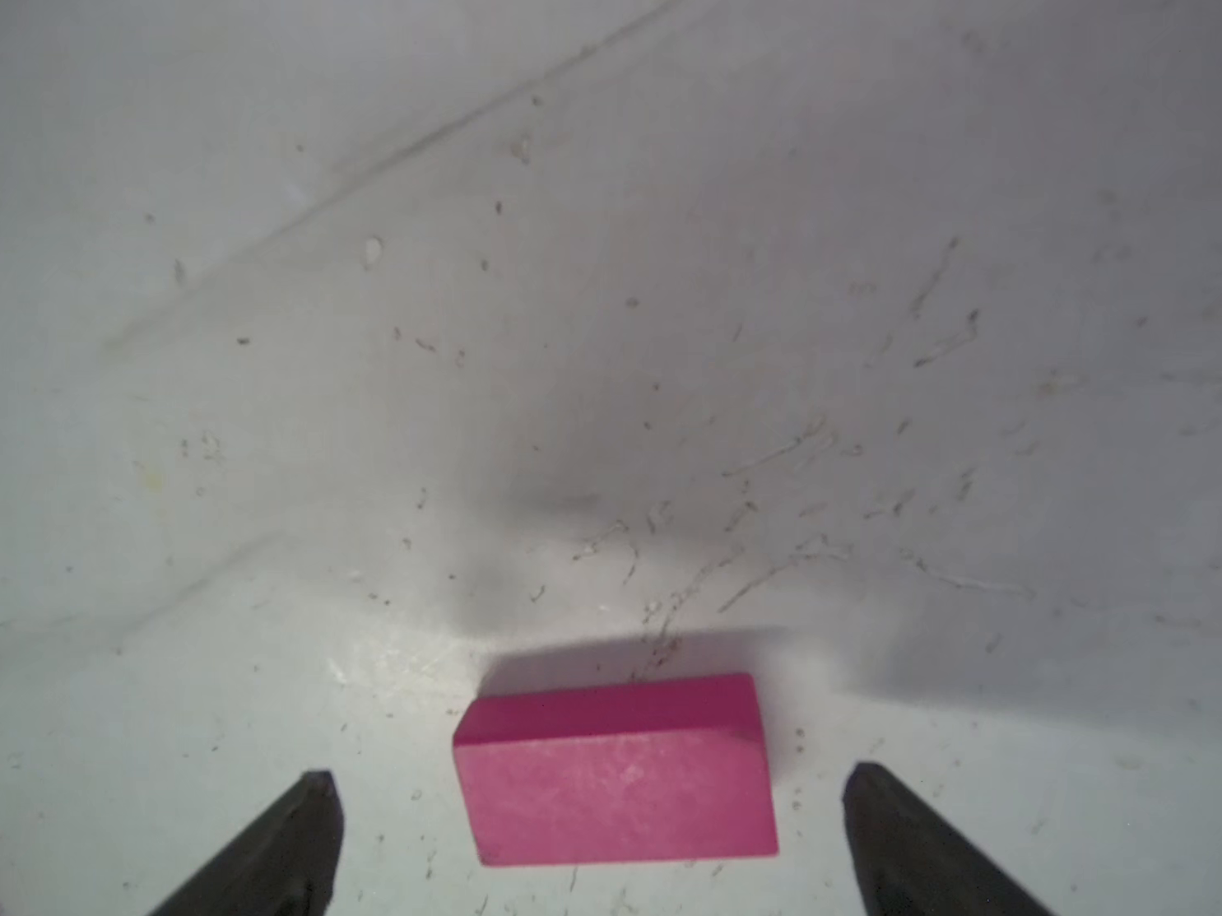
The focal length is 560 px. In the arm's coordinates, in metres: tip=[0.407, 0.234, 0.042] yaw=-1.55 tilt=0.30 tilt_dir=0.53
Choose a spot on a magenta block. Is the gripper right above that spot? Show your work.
Magenta block: at (615, 773)
Spot straight below the gripper: (598, 755)
Offset right in the image ~ 0.003 m
Offset up in the image ~ -0.003 m
Image right, in the arm's axes = (cos(yaw), sin(yaw)) = (cos(-1.55), sin(-1.55)) = (0.021, -1.000)
Image up, in the arm's axes = (-sin(yaw), cos(yaw)) = (1.000, 0.021)
Move = offset right * image right + offset up * image up = 0.003 * (0.021, -1.000) + (-0.003) * (1.000, 0.021) = (-0.003, -0.003) m
New position = tip + move = (0.407, 0.234) + (-0.003, -0.003) = (0.404, 0.231) m
Distance to move = sqrt((-0.003)**2 + (-0.003)**2) = 0.004 m
Lined up (within 0.02 m)? 0.004 < 0.02, so yes
